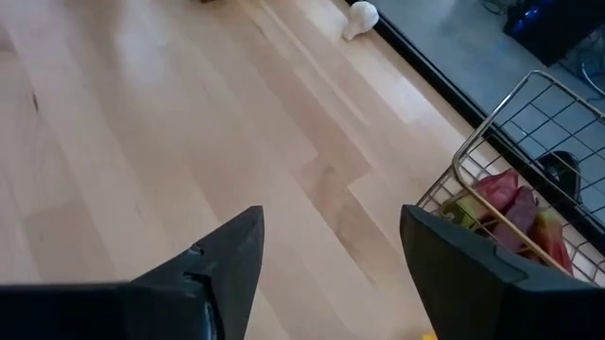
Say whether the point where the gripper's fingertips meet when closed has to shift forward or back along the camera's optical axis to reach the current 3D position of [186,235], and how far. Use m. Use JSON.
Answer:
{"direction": "forward", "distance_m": 0.171}

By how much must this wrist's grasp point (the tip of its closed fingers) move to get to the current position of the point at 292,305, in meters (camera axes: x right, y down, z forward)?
(-0.020, 0.101, 0.161)

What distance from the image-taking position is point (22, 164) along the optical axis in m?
0.284

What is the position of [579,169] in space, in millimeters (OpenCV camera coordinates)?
(361, -1, 398)

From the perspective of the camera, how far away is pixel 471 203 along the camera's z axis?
328mm

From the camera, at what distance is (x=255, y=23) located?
461mm

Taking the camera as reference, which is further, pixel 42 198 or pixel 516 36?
pixel 516 36

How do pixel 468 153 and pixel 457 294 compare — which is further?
pixel 468 153

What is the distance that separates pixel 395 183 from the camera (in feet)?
1.186

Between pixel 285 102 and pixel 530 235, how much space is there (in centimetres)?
31.8

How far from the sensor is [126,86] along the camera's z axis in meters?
0.355

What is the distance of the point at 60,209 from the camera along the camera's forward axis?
0.881 feet

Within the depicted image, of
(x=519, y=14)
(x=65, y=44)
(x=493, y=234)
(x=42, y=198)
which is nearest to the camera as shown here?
(x=42, y=198)

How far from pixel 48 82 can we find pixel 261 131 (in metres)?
0.242

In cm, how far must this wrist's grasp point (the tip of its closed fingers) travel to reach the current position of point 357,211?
23.0

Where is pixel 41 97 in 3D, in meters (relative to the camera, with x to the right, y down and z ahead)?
(-0.283, -0.078, 0.327)

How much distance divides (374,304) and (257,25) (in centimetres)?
40.9

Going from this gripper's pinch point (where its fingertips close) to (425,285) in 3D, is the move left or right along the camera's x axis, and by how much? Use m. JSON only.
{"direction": "right", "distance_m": 0.025}

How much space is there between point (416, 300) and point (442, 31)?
2187mm

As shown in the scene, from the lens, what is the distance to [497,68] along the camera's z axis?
1959 millimetres

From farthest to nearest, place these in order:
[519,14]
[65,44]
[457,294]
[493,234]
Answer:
[519,14] > [65,44] > [493,234] > [457,294]

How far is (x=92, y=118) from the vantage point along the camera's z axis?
1.062 ft

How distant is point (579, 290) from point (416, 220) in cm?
4.8

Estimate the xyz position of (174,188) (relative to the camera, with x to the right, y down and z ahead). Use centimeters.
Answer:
(-12.7, 1.8, 30.1)

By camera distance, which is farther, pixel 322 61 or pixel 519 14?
pixel 519 14

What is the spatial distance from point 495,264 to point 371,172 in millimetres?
302

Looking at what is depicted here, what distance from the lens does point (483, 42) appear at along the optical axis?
2079 millimetres
